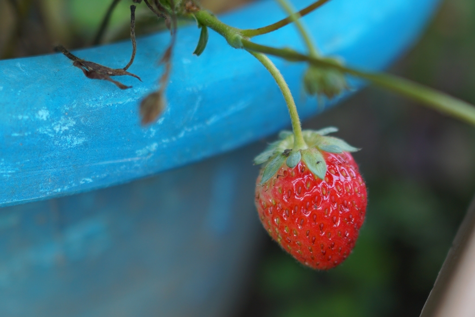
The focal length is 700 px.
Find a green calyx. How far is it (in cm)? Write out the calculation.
Location: (304, 155)
Endpoints: (254, 162), (357, 148)
Size in the image = √((357 − 254)² + (162 − 148)²) = 104 px
Physical size ≈ 2.6 cm
Depth = focal length × physical size ÷ size in the image = 700 × 2.6 ÷ 104 = 17.5 cm
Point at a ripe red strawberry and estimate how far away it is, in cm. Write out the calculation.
Location: (311, 197)
Endpoints: (303, 131), (327, 269)
Size in the image = √((327 − 303)² + (269 − 131)²) = 140 px
Physical size ≈ 3.5 cm
Depth = focal length × physical size ÷ size in the image = 700 × 3.5 ÷ 140 = 17.5 cm
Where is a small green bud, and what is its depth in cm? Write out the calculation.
Location: (324, 81)
Endpoints: (303, 79), (347, 85)
Size in the image = √((347 − 303)² + (85 − 79)²) = 44 px
Physical size ≈ 1.3 cm
Depth = focal length × physical size ÷ size in the image = 700 × 1.3 ÷ 44 = 20.7 cm
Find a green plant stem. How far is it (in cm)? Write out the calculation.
Location: (287, 98)
Endpoints: (262, 54), (305, 148)
Size in the image = √((305 − 262)² + (148 − 54)²) = 103 px
Physical size ≈ 2.4 cm
Depth = focal length × physical size ÷ size in the image = 700 × 2.4 ÷ 103 = 16.3 cm
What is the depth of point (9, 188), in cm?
15.9
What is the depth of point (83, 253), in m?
0.221
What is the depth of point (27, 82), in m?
0.164
